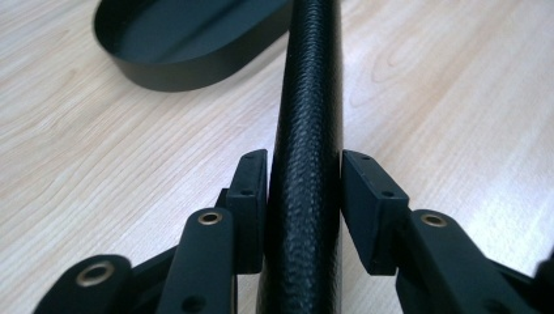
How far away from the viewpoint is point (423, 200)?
6.77 inches

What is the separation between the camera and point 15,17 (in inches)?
12.28

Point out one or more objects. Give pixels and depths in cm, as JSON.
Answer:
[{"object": "case", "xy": [307, 164], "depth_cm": 9.4}]

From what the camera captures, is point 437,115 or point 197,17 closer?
point 437,115

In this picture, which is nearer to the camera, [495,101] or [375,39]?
[495,101]

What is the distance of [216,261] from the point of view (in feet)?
0.19

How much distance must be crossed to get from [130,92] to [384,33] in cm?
22.3

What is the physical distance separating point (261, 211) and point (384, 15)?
0.24 metres

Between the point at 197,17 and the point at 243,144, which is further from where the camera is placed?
the point at 197,17

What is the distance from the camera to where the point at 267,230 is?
8.8 centimetres

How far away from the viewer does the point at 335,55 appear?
0.441 feet

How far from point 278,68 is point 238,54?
0.04 metres

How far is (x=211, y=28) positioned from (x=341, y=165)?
0.734ft

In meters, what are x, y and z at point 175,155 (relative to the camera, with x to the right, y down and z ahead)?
(-0.074, -0.002, 0.206)

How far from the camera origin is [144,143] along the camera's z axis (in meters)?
0.21

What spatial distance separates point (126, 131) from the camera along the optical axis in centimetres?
22.1

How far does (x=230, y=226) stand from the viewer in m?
0.07

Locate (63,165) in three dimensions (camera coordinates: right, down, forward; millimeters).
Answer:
(-161, 6, 212)
